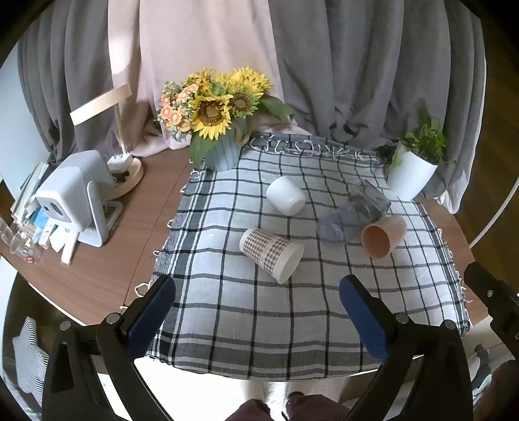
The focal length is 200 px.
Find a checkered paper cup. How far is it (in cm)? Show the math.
Location: (276, 255)
Opposite edges: (258, 265), (281, 237)
Size in the image = sqrt((281 - 258)^2 + (265 - 237)^2) = 36 px
True size: about 5.7 cm
Depth = focal length * true size / size in the image = 200 * 5.7 / 36 = 31.7 cm
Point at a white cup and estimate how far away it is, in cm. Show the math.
Location: (283, 193)
Opposite edges: (272, 182), (300, 210)
Size in the image = sqrt((300 - 272)^2 + (210 - 182)^2) = 40 px
True size: about 8.3 cm
Depth = focal length * true size / size in the image = 200 * 8.3 / 40 = 41.5 cm
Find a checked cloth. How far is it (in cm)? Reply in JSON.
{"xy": [231, 322], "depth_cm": 28.1}
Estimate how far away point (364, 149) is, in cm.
57.7
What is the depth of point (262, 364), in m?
0.237
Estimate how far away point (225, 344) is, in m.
0.257
